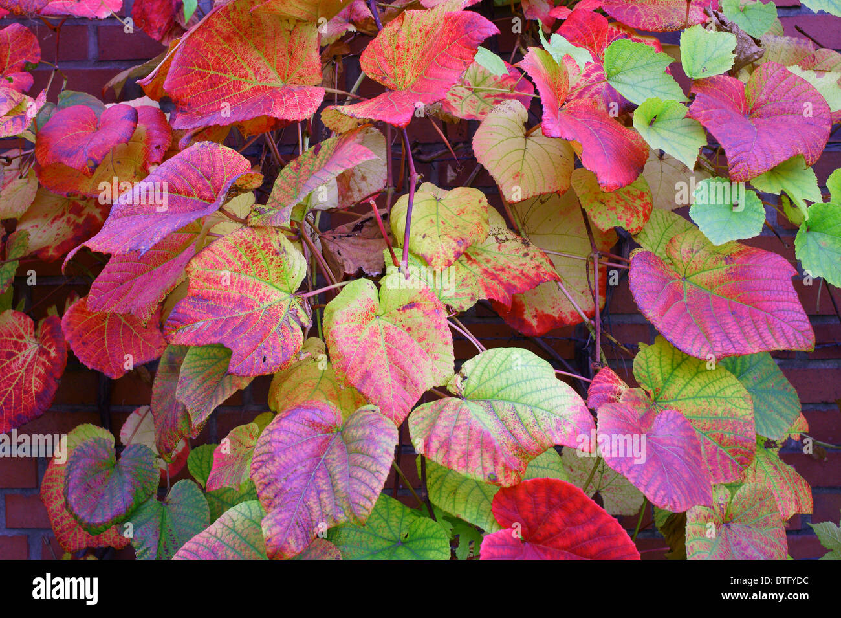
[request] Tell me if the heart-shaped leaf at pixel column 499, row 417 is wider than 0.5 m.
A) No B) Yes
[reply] A)
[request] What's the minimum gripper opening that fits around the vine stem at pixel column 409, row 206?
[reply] 0.007 m
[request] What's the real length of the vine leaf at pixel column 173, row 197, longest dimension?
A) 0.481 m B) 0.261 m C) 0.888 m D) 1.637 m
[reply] B)
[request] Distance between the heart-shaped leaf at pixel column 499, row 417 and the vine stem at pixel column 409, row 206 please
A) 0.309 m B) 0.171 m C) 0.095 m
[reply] A)
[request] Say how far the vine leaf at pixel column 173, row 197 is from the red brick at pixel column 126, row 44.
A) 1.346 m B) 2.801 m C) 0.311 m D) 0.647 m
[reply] D)
